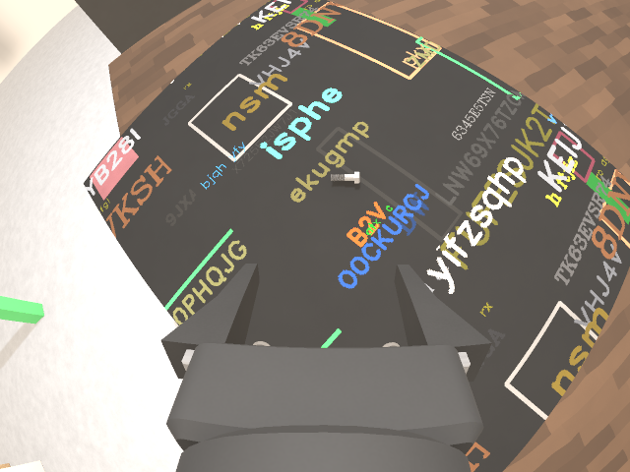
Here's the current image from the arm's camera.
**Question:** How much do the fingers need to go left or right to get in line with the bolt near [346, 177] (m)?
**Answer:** Right 0.013 m.

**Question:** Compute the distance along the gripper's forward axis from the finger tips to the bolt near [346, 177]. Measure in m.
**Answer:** 0.097 m.

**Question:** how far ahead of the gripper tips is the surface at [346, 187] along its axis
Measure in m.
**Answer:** 0.098 m.

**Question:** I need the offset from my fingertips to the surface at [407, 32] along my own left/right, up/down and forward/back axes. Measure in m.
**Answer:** Right 0.075 m, up 0.129 m, forward 0.204 m.

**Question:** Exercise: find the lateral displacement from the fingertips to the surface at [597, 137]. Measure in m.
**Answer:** Right 0.235 m.

